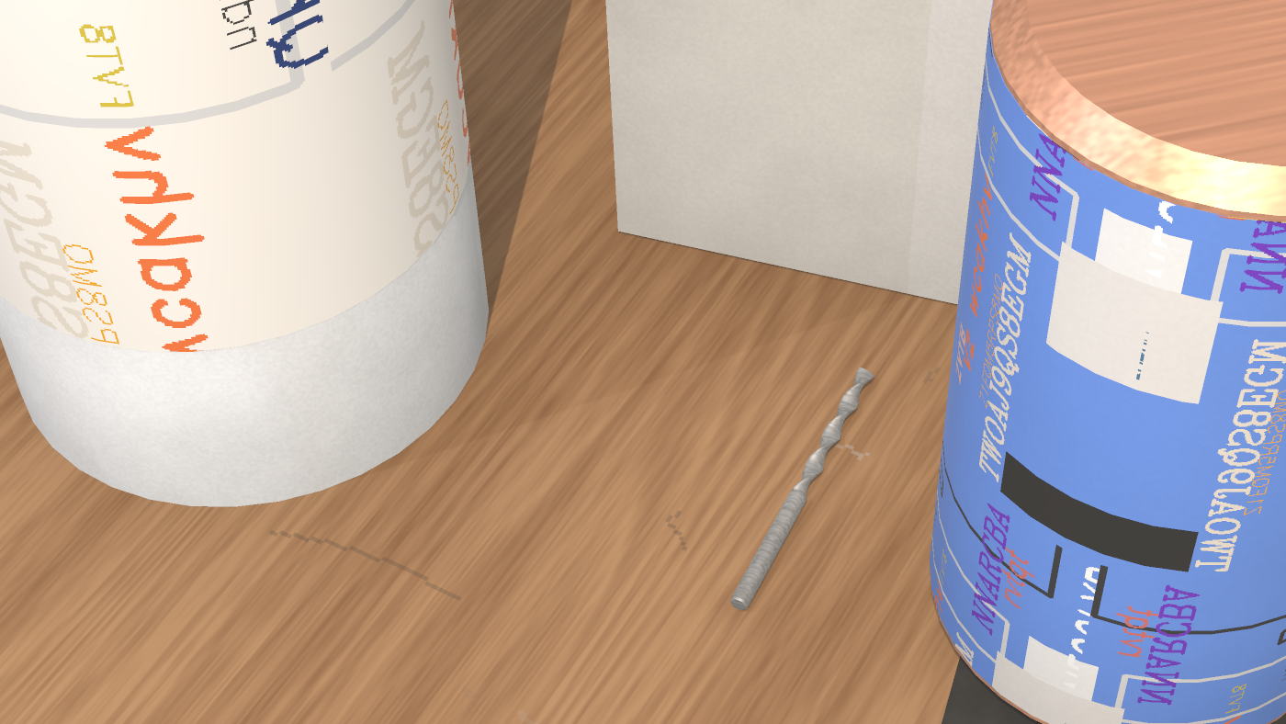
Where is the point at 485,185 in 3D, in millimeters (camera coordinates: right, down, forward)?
(-31, -35, 432)

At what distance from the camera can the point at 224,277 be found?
338mm

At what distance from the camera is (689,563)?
36.7 centimetres

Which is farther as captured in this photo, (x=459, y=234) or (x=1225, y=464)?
(x=459, y=234)

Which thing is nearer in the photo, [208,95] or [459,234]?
[208,95]

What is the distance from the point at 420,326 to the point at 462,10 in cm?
11.9

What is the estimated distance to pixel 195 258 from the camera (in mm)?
334

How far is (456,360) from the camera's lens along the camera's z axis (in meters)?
0.39

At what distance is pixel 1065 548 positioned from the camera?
1.006 feet

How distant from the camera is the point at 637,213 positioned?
41.5 centimetres

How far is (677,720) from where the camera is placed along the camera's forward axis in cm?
34.7

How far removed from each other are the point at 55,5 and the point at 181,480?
10.3 cm

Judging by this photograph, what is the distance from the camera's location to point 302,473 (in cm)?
37.6

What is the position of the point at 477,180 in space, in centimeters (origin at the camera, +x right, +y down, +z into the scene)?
(-3.3, -3.6, 43.3)

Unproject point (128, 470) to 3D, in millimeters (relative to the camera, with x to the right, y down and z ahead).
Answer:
(-89, 19, 376)

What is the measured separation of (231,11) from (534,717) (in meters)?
0.12

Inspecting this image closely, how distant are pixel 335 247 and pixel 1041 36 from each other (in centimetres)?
12.6

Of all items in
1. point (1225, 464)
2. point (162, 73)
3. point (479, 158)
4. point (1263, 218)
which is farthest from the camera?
point (479, 158)

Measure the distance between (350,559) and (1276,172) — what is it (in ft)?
0.59

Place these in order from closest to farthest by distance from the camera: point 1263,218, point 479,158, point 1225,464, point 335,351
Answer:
point 1263,218
point 1225,464
point 335,351
point 479,158

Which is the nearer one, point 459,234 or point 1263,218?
point 1263,218

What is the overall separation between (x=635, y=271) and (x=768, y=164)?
0.04 metres

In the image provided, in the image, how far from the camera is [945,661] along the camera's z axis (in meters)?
0.35
